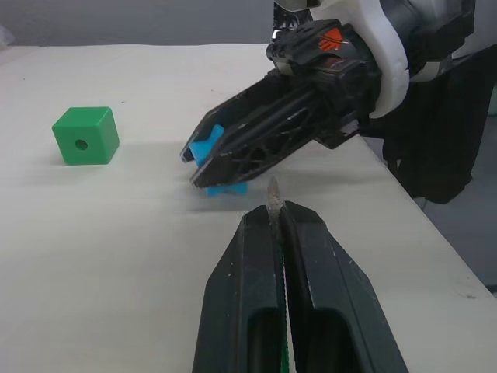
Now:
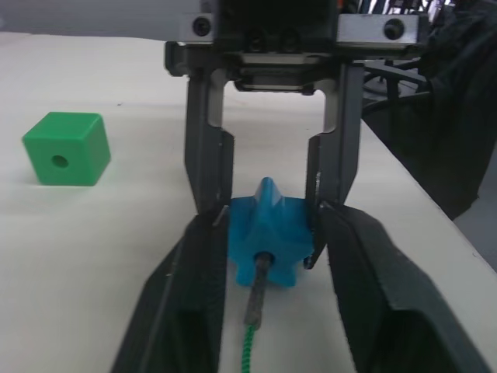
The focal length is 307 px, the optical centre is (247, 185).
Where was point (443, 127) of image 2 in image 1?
[433, 113]
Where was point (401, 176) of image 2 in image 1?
[360, 146]
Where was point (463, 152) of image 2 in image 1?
[453, 136]
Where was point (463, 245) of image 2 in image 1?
[401, 192]
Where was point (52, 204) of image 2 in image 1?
[77, 178]
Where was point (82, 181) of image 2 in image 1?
[99, 160]
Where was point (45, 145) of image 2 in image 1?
[69, 132]
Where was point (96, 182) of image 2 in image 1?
[109, 161]
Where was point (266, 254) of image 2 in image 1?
moved
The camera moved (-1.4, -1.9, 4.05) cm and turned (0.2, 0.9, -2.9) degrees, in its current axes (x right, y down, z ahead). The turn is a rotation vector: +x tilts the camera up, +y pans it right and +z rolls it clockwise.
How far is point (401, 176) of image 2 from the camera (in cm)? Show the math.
Same point in image 1: (360, 146)
Lens distortion: small
Without the rotation = (360, 146) rotated by (-0.2, -0.9, 2.9) degrees = (356, 153)
Shift in x = 356 - 401 = -45 px
Pixels from centre = 356 - 247 = 109 px
Depth = (focal length · move right - pixels from centre · move ahead) / shift = (307 · (-1.4) - 109 · 4.05) / (-45) = (-429.8 - 441.45) / (-45) = -871.25 / (-45) = 19.4 cm
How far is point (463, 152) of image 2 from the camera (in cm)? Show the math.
Same point in image 1: (453, 136)
Lens distortion: small
Without the rotation = (453, 136) rotated by (-0.2, -0.9, 2.9) degrees = (448, 148)
Shift in x = 448 - 463 = -15 px
Pixels from centre = 448 - 247 = 201 px
Depth = (focal length · move right - pixels from centre · move ahead) / shift = (307 · (-1.4) - 201 · 4.05) / (-15) = (-429.8 - 814.05) / (-15) = -1243.85 / (-15) = 82.9 cm
